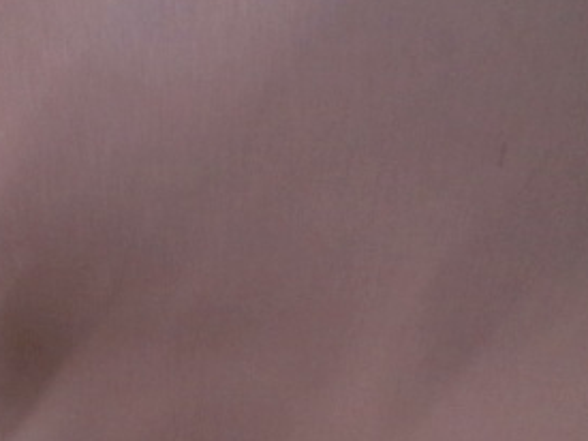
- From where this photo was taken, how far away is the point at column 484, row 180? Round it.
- About 20 centimetres
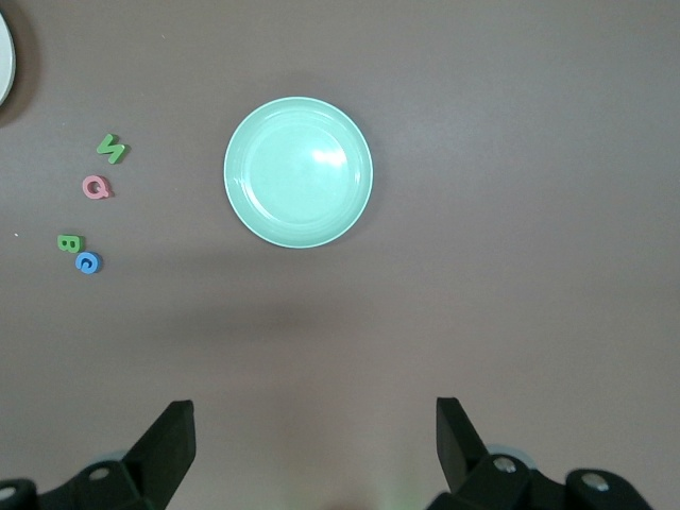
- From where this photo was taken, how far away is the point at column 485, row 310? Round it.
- About 60 centimetres
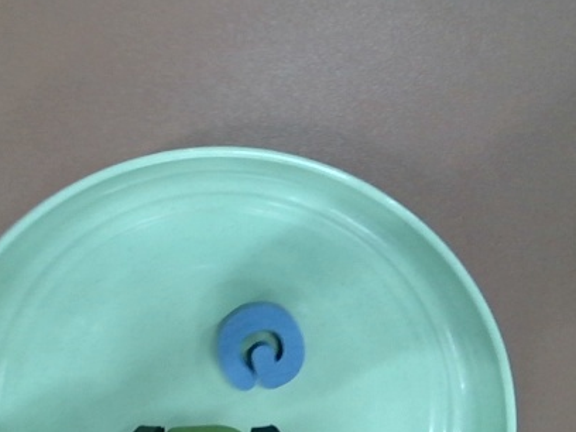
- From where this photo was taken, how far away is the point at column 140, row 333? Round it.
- About 19 centimetres
